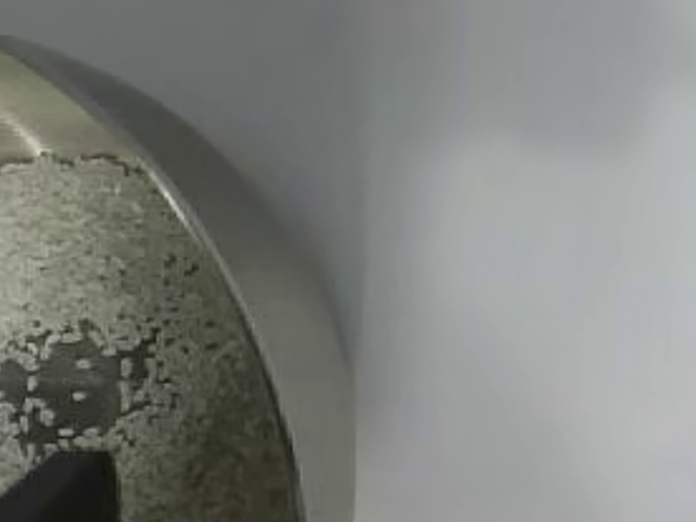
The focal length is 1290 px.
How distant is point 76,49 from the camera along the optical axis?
332 millimetres

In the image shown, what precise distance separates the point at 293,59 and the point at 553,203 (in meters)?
0.072

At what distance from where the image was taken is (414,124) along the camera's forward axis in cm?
30.2

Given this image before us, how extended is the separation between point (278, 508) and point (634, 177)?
4.71 inches

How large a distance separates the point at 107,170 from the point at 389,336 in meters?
0.087

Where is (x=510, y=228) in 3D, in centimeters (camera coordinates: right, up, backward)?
(3.8, 0.8, -29.7)

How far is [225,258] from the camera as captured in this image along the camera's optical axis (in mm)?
225

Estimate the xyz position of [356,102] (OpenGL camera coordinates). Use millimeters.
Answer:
(2, 38, -307)

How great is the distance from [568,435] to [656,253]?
0.154 feet

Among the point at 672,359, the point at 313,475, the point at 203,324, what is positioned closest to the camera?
the point at 313,475

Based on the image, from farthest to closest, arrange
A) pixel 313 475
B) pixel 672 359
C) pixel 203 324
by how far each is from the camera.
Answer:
pixel 203 324, pixel 672 359, pixel 313 475

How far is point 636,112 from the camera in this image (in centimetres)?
28.3

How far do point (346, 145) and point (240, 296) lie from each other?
0.309 ft

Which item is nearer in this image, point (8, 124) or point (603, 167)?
point (603, 167)

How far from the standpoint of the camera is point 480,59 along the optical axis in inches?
11.59

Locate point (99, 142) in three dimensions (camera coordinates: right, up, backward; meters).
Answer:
(-0.063, 0.030, -0.333)

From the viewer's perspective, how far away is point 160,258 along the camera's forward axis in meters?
0.334

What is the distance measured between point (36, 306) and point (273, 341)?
0.134 meters

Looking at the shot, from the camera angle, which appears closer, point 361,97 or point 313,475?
point 313,475

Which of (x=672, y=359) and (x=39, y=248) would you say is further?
(x=39, y=248)

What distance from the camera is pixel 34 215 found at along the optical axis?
1.128ft

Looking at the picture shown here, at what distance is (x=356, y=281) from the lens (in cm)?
31.2

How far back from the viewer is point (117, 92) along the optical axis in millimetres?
262
